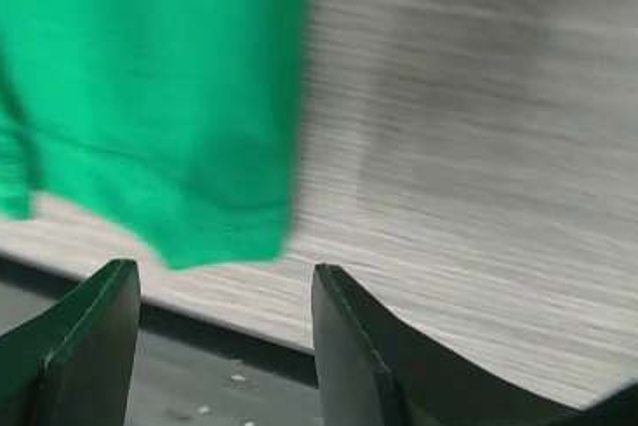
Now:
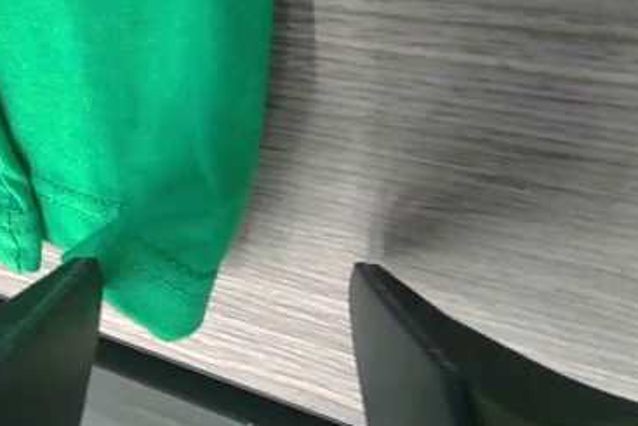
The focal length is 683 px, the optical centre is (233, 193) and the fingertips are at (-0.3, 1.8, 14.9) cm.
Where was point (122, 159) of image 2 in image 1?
[131, 108]
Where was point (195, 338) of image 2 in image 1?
[186, 280]
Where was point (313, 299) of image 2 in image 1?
[308, 241]
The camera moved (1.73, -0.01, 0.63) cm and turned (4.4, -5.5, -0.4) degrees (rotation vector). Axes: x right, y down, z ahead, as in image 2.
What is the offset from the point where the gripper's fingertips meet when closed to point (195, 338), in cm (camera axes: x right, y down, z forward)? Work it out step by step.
In image 1: (186, 280)
Lens distortion: small
With the camera's turn undone = (186, 280) rotated by (-4.4, 5.5, 0.4) degrees = (251, 334)
Shift in x = 251 - 195 = 56 px
Pixels from centre = 251 - 233 = 18 px
Depth = (focal length * move right - pixels from centre * move ahead) / shift = (683 * 1.73 - 18 * 0.63) / 56 = (1181.59 - 11.34) / 56 = 1170.25 / 56 = 20.9 cm
Right of the camera = (x - centre x) * depth / focal length = (195 - 233) * 20.9 / 683 = -1.2 cm
Down from the camera = (y - centre y) * depth / focal length = (338 - 193) * 20.9 / 683 = 4.4 cm
Offset = (right, down, depth) - fingertips = (-1.2, 4.4, 20.9) - (-0.3, 1.8, 14.9) = (-0.9, 2.6, 6.0) cm
Between the fingers? no
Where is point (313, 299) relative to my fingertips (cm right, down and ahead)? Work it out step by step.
In image 1: (308, 241)
Lens distortion: small
With the camera's turn undone = (308, 241) rotated by (-4.4, 5.5, 0.4) degrees = (376, 296)
Shift in x = 376 - 313 = 63 px
Pixels from centre = 376 - 233 = 143 px
Depth = (focal length * move right - pixels from centre * move ahead) / shift = (683 * 1.73 - 143 * 0.63) / 63 = (1181.59 - 90.09) / 63 = 1091.5 / 63 = 17.3 cm
Right of the camera = (x - centre x) * depth / focal length = (313 - 233) * 17.3 / 683 = 2.0 cm
Down from the camera = (y - centre y) * depth / focal length = (299 - 193) * 17.3 / 683 = 2.7 cm
Offset = (right, down, depth) - fingertips = (2.0, 2.7, 17.3) - (-0.3, 1.8, 14.9) = (2.3, 0.9, 2.4) cm
Between the fingers? no
